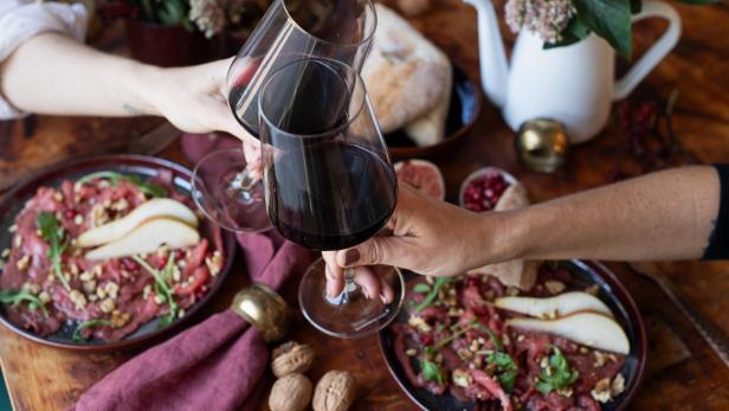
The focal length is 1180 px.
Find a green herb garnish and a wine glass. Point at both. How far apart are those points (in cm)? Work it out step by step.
Green herb garnish: pixel (127, 178), depth: about 102.2 cm
Wine glass: pixel (329, 184), depth: about 75.2 cm
Difference across the image: about 18.3 cm
Depth difference = 102.2 - 75.2 = 27.0 cm
Distance = sqrt(difference across the image^2 + depth difference^2) = sqrt(18.3^2 + 27.0^2) = 32.6 cm
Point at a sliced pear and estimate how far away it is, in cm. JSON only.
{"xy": [580, 331], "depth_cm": 93.5}
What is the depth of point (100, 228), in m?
0.99
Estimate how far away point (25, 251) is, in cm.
97.8
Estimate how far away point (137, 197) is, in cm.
101.5
